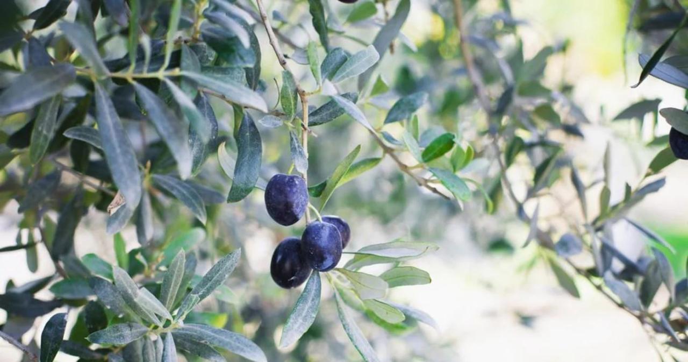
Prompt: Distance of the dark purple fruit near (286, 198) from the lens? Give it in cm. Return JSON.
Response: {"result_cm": 41.0}

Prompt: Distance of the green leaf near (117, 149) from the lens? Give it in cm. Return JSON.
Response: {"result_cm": 35.9}

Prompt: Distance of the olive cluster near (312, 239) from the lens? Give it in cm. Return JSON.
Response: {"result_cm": 41.1}

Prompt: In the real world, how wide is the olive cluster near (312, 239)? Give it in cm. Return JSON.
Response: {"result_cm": 3.4}

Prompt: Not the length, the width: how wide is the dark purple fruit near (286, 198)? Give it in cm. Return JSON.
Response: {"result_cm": 1.9}

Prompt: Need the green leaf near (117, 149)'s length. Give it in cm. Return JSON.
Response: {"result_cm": 5.1}

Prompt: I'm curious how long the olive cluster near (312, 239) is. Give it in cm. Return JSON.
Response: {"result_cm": 4.9}

